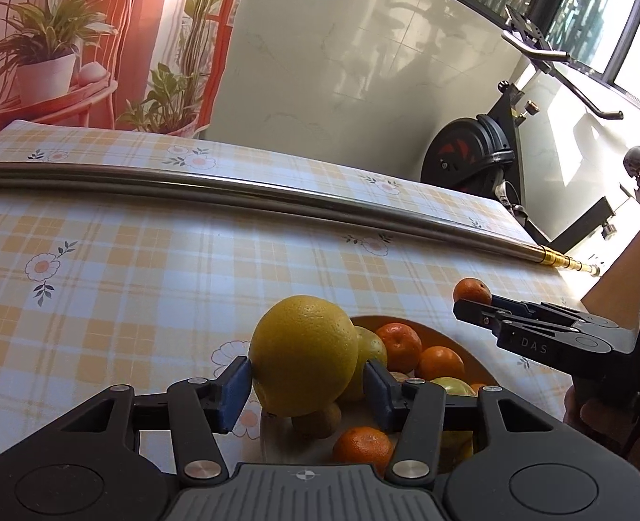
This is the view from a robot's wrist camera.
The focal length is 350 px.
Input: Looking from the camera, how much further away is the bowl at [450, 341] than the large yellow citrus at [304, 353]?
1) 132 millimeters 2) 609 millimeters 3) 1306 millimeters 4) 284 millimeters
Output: 1
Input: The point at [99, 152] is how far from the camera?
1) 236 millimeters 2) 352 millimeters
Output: 2
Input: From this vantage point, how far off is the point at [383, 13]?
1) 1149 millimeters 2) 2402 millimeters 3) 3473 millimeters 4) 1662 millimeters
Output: 1
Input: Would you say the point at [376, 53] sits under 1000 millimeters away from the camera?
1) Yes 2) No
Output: 2
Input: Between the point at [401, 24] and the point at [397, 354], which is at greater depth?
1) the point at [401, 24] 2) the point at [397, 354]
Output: 1
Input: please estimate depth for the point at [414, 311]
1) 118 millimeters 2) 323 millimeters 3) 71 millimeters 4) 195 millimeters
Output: 2
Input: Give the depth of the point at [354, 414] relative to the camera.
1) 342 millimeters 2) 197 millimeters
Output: 2
